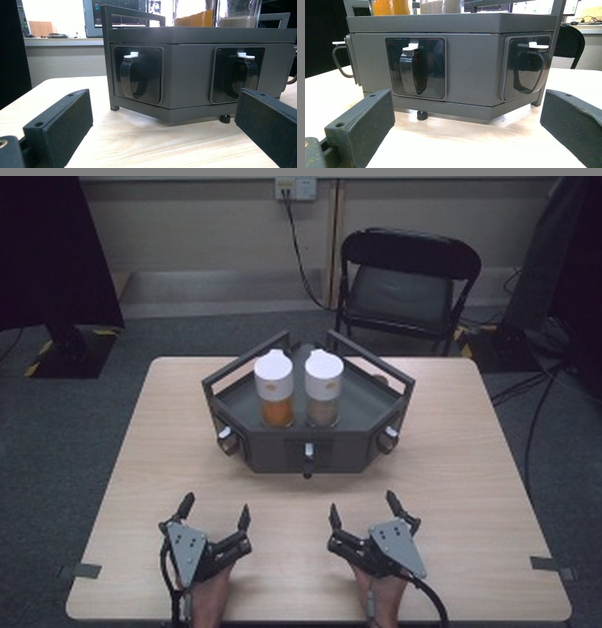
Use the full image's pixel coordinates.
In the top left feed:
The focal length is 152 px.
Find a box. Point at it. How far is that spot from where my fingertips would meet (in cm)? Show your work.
Where the fingertips would meet: pixel (162, 92), depth ~ 11.2 cm
Box: pixel (189, 70), depth ~ 19.4 cm
Ahead = object depth - fingertip depth = 19.4 - 11.2 = 8.2 cm
Right of the fingertips ~ 4.3 cm
Down from the fingertips ~ -2.4 cm
Distance = sqrt(ahead**2 + right**2 + down**2) = sqrt(8.2**2 + 4.3**2 + (-2.4)**2) = 9.6 cm
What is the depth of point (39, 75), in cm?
143.3
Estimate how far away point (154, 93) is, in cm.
20.8
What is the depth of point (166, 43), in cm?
18.2
